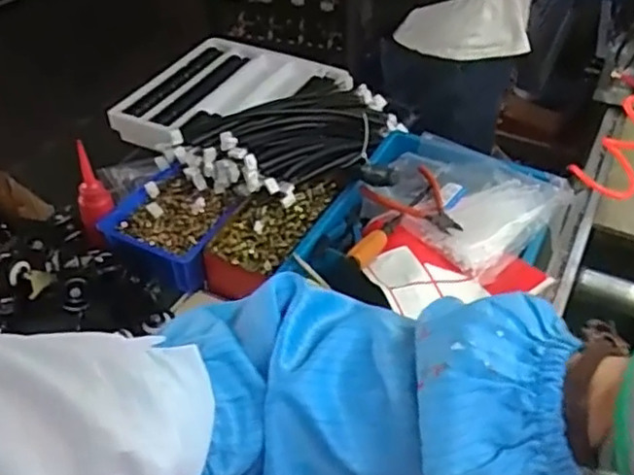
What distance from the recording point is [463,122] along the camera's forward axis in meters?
1.299

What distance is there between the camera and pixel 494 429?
0.247m

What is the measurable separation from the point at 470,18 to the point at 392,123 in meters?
0.230

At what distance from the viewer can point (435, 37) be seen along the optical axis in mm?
1141

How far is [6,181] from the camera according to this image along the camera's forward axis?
1.741 m

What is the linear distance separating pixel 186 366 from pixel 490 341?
135 mm

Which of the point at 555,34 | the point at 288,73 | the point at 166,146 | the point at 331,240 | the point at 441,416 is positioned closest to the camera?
the point at 441,416

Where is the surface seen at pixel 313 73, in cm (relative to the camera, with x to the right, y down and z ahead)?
(-0.4, -28.6, 114.0)

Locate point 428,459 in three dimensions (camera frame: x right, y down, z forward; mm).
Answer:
(43, 86, 248)

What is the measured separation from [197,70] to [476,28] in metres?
0.492

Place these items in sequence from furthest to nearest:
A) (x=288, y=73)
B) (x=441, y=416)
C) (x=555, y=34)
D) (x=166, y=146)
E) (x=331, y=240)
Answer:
1. (x=555, y=34)
2. (x=288, y=73)
3. (x=166, y=146)
4. (x=331, y=240)
5. (x=441, y=416)

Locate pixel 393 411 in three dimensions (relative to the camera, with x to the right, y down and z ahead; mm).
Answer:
(33, 75, 278)

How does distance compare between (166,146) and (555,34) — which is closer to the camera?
(166,146)

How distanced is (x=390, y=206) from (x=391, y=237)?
65 millimetres

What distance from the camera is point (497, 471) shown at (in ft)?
0.807

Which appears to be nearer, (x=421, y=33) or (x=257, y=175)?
(x=257, y=175)

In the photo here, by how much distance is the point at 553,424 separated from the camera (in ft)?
0.784

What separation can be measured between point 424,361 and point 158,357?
115 mm

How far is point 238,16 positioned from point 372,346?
84.68 inches

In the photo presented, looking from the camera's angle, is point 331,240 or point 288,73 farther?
point 288,73

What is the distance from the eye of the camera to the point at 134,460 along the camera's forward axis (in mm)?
245

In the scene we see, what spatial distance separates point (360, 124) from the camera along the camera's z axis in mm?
988

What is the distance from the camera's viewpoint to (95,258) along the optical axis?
0.877 metres
